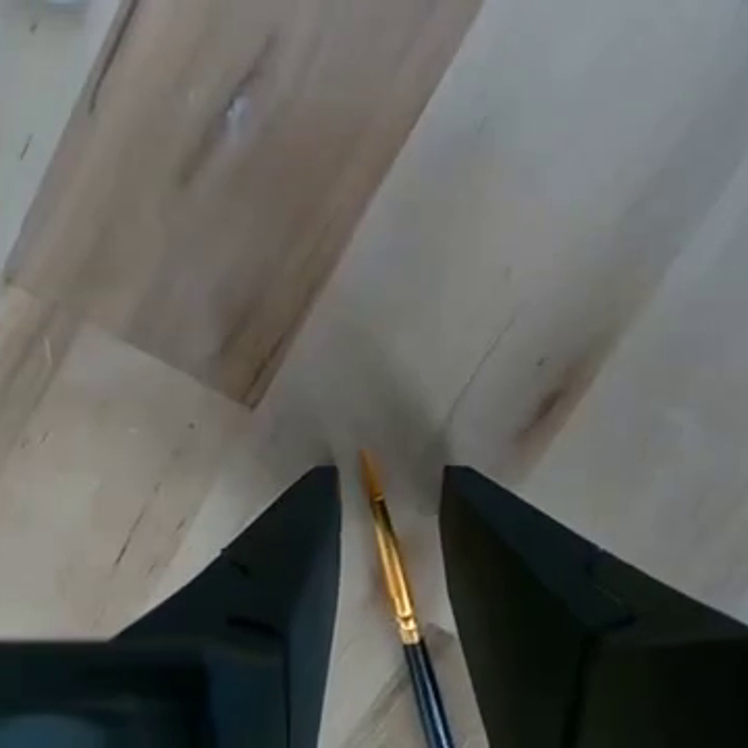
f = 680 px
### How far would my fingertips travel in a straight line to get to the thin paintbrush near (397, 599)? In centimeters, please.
2.0 cm

